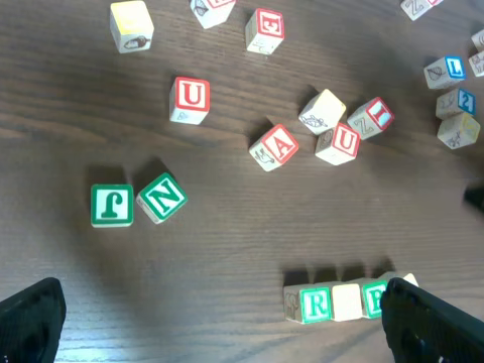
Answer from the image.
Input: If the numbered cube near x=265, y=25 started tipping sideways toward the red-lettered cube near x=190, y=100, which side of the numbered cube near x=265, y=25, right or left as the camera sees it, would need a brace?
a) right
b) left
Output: b
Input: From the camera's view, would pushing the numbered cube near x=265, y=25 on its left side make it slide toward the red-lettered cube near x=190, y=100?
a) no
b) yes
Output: a
